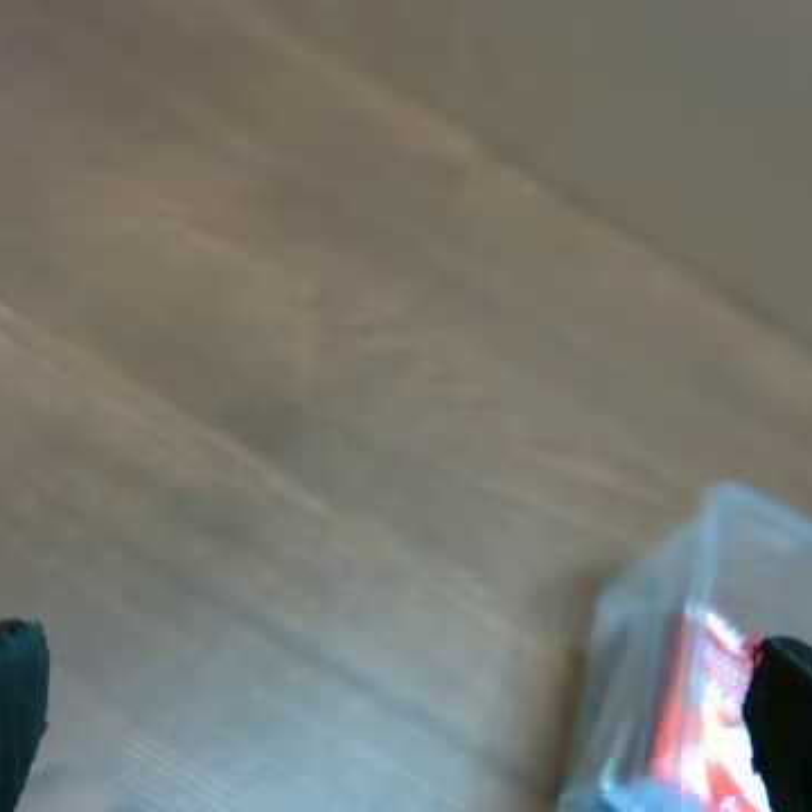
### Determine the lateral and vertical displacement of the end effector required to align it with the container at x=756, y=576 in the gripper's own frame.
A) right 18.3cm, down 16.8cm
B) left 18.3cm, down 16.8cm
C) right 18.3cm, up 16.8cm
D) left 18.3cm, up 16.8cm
A

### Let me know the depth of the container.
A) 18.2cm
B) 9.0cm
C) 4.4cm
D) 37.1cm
D

